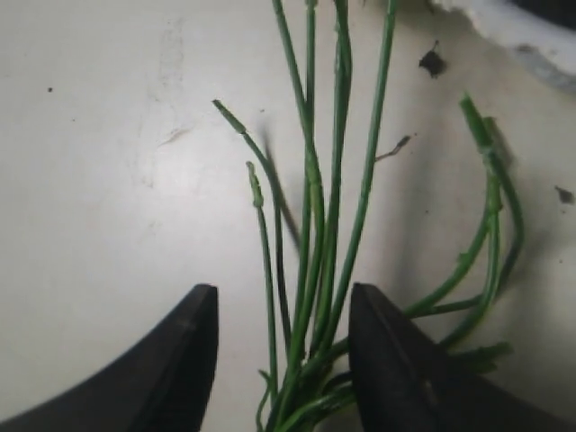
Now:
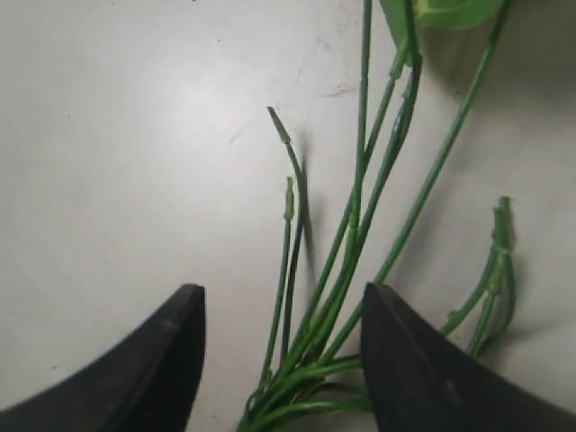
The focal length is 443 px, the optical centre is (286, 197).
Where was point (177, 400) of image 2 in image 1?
on the gripper
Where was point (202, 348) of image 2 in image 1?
on the gripper
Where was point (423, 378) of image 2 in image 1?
on the gripper
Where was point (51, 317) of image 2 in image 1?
out of view
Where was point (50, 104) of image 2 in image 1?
out of view
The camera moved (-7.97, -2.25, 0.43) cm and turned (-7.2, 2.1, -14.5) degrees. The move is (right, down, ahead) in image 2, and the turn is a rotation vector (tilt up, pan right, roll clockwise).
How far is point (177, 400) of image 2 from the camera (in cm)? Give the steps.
Match in image 1: it moves with the camera, so can't triangulate
Estimated depth ≈ 9.3 cm
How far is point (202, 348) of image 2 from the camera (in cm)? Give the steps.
Match in image 1: it moves with the camera, so can't triangulate
Estimated depth ≈ 11.4 cm
